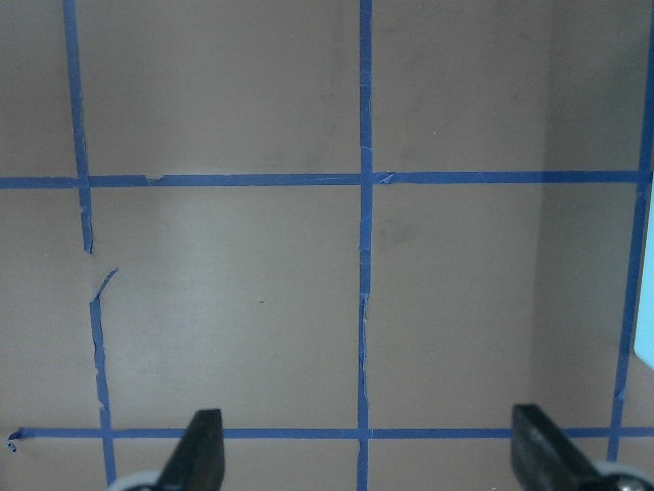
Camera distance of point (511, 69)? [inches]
It's about 15.5 in away.
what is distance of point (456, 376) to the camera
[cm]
The depth is 44.2 cm.
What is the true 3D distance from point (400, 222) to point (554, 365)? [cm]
19.7 cm or so.
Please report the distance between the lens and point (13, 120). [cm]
It's roughly 40.5 cm from the lens.
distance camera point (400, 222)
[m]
0.417 m from the camera.
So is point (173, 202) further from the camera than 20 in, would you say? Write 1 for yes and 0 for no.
0
